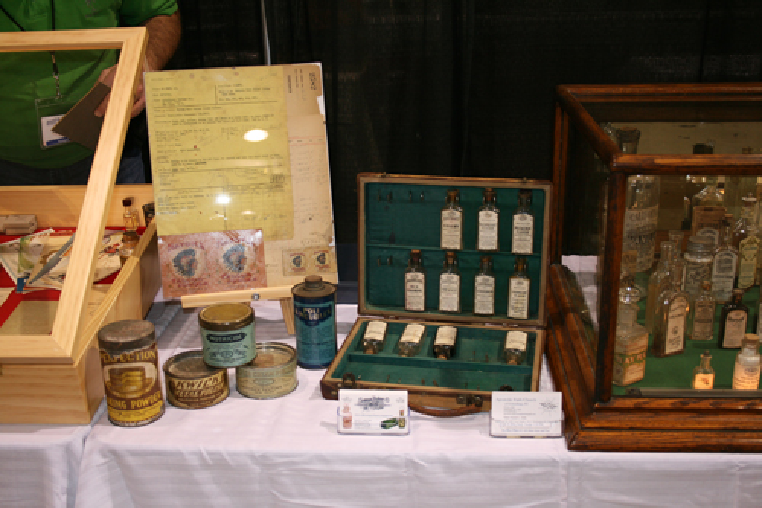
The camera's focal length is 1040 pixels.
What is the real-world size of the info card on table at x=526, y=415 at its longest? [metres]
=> A ruler laid along the info card on table at x=526, y=415 would read about 0.091 m.
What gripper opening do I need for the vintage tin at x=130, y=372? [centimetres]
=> A gripper closing on the vintage tin at x=130, y=372 needs an opening of about 6.7 cm.
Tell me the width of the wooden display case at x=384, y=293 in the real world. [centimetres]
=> In reality, the wooden display case at x=384, y=293 is 26.7 cm wide.
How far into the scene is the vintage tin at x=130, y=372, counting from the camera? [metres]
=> In this image, the depth of the vintage tin at x=130, y=372 is roughly 1.280 m.
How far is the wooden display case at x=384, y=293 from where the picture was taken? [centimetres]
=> The wooden display case at x=384, y=293 has a depth from the camera of 158.2 cm.
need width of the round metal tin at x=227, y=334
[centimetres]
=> Measured across, the round metal tin at x=227, y=334 comes to 8.0 cm.
